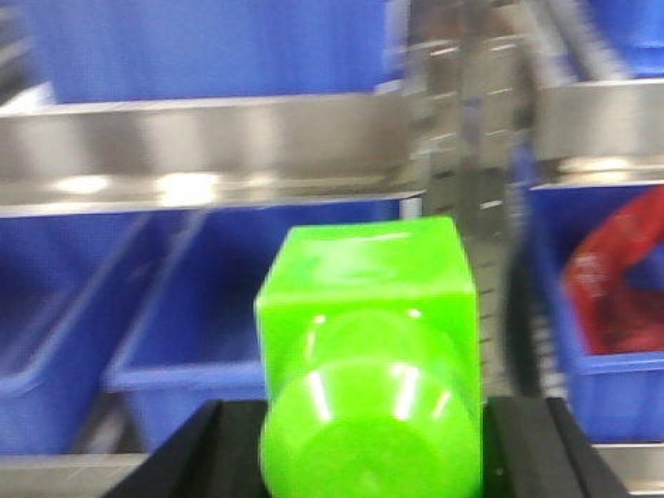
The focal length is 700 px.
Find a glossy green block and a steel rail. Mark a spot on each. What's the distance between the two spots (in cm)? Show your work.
Glossy green block: pixel (367, 341), depth ~ 9.6 cm
Steel rail: pixel (163, 150), depth ~ 66.8 cm
Gap in the image plane ~ 22.4 cm
Depth gap = 66.8 - 9.6 = 57.2 cm
Total distance = sqrt(gap in the image plane**2 + depth gap**2) = sqrt(22.4**2 + 57.2**2) = 61.4 cm
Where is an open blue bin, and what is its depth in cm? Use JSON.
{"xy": [191, 348], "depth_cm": 96.5}
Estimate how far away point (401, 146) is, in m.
0.667
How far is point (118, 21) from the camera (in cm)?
62.1
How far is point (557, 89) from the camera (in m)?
0.637
